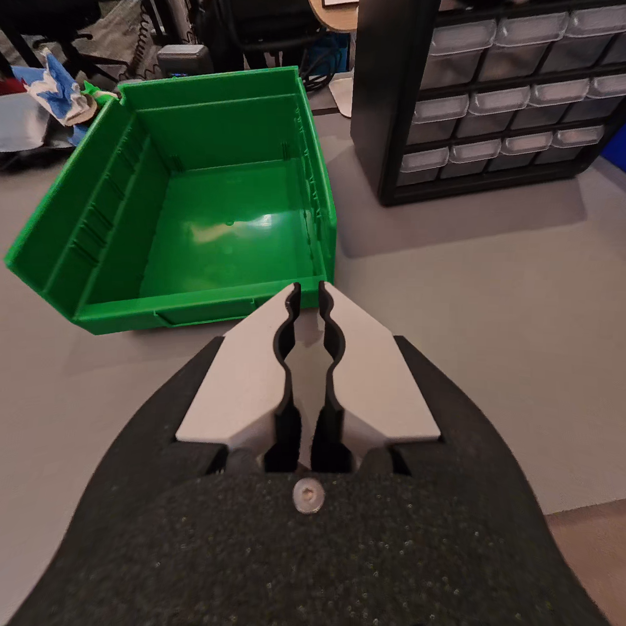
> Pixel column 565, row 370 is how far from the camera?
21.4 cm
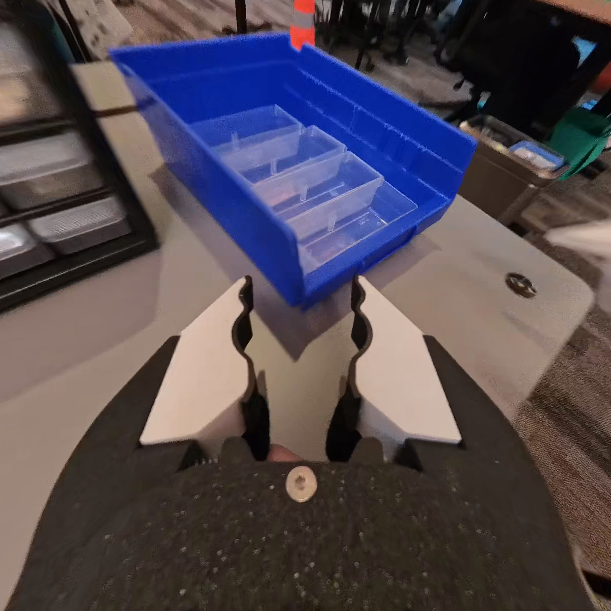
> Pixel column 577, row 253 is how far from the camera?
130.9 cm
